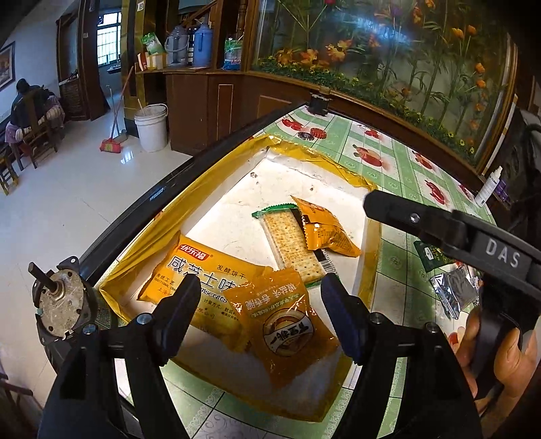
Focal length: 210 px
How distant is the yellow-edged tray at (368, 243) from the orange snack packet at (284, 324)? Measure in m. Just the number.
Answer: 0.134
What distance is there between the surface at (315, 278) and the surface at (165, 146)? Measure in m. Just the number.
Answer: 1.944
Work out whether the yellow-edged tray at (368, 243) or the orange snack packet at (284, 324) is the more distant one.
Answer: yellow-edged tray
Report the depth value at the surface at (315, 278). Measure in m. Just the number.
Answer: 0.176
Depth reading at the surface at (105, 145)? Measure in m. Just the number.
Answer: 1.598
How far back from the lens is the surface at (138, 191)? Measure in m. Just the number.
Answer: 1.306
Q: distance between the surface at (138, 191) and the surface at (94, 132)? Measure in m. Just the number.
Answer: 1.798
Given the surface at (273, 368) and the surface at (94, 132), return the one farther from the camera.
Answer: surface at (94, 132)
